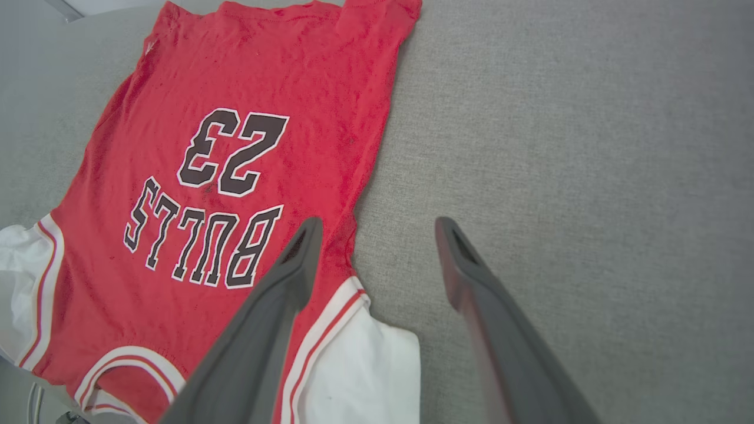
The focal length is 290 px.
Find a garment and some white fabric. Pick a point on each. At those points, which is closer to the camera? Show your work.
Garment: pixel (234, 143), depth ≈ 26.1 cm
White fabric: pixel (362, 387), depth ≈ 17.3 cm
Comparison: 17.3 < 26.1
Closer to the camera: white fabric
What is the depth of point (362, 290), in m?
0.193
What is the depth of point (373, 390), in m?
0.171
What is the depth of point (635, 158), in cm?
19.2
